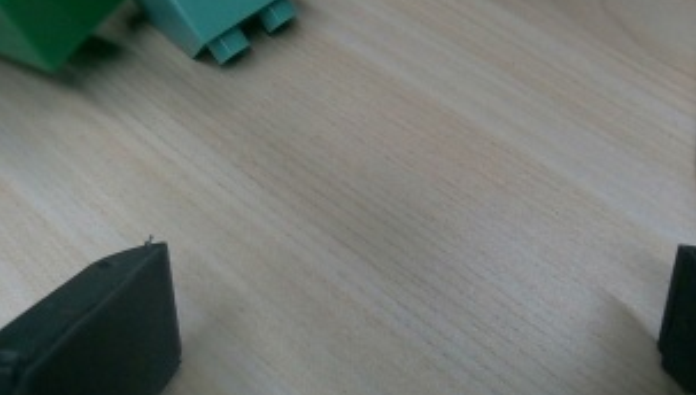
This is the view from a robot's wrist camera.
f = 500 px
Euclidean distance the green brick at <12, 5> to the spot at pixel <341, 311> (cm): 9
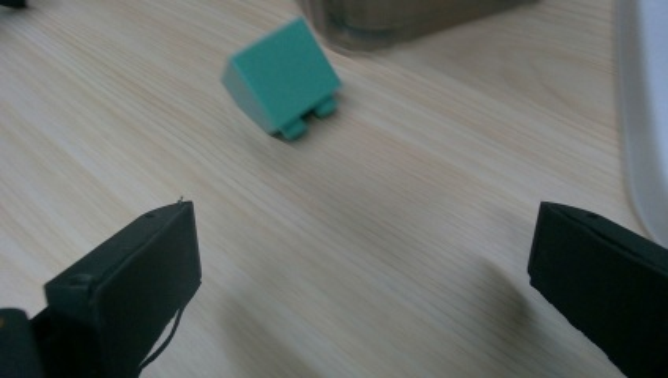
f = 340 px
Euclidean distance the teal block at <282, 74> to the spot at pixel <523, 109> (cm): 9
